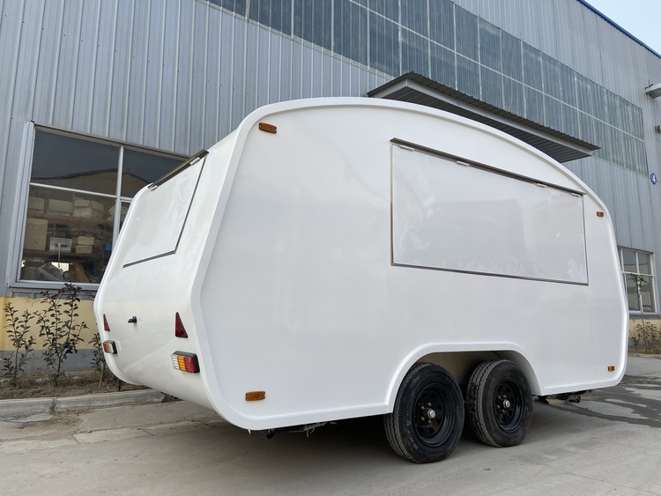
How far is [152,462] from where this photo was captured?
15.1 ft

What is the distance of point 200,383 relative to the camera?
3.40m

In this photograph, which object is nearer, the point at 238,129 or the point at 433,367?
the point at 238,129

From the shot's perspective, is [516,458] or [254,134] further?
[516,458]

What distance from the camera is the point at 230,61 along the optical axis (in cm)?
1022

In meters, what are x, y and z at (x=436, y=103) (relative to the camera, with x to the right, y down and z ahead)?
(2.53, -3.45, 12.01)

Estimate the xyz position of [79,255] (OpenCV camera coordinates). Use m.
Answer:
(-4.25, 0.13, 8.53)

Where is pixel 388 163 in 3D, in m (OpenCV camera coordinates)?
(0.52, -0.76, 4.55)

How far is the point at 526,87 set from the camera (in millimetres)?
17250

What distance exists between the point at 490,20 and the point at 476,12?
0.78 meters

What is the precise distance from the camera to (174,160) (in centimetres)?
963

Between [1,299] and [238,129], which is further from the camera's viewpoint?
[1,299]

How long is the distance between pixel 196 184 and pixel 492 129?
10.6ft

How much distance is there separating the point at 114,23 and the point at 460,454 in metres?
8.87

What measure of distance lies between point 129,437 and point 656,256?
2223 centimetres

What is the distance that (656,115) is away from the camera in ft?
78.2

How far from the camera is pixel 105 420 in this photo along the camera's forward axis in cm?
607

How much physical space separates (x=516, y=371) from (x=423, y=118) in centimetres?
273

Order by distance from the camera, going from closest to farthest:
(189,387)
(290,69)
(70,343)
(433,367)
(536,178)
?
(189,387)
(433,367)
(536,178)
(70,343)
(290,69)

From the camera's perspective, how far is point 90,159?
8.79 meters

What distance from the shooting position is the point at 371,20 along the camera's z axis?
12.9 m

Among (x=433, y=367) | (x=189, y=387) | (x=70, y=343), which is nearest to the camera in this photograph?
(x=189, y=387)

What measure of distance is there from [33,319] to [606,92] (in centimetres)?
2227
